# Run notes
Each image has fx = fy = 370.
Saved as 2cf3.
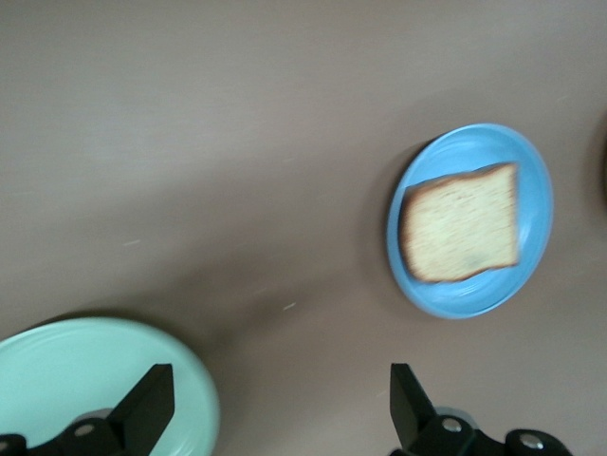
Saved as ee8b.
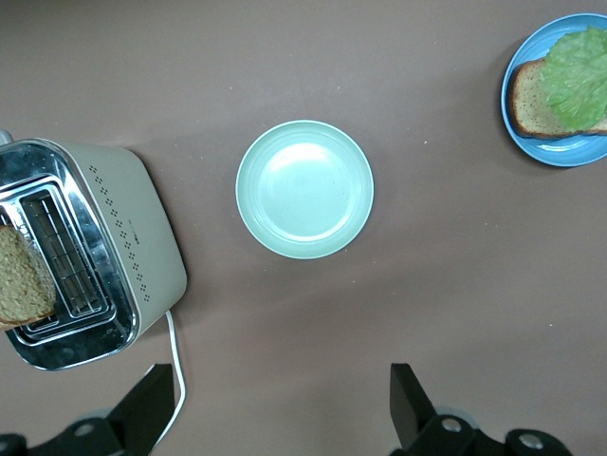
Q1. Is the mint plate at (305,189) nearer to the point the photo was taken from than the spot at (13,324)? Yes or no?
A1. No.

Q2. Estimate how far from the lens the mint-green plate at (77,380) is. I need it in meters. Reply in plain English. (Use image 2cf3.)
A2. About 0.299 m from the camera.

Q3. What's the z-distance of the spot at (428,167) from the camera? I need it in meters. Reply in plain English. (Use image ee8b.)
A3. Depth: 0.543 m.

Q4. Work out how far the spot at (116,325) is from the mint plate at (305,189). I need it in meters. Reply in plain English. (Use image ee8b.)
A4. The distance is about 0.302 m.

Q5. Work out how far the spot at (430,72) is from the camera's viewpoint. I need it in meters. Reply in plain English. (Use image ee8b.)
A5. About 0.520 m from the camera.

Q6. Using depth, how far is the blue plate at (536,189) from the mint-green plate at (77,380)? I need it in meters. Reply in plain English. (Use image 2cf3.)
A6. The distance is about 0.486 m.

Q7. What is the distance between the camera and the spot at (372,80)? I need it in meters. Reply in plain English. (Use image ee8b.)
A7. The camera is 0.524 m from the spot at (372,80).

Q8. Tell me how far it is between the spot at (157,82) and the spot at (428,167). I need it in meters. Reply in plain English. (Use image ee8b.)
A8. That's roughly 0.415 m.

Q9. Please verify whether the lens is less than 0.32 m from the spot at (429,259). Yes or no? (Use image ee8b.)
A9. No.

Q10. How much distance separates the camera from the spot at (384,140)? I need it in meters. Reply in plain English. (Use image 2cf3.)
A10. It's about 0.358 m away.

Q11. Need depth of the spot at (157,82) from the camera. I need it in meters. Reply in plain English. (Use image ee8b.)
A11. Approximately 0.531 m.

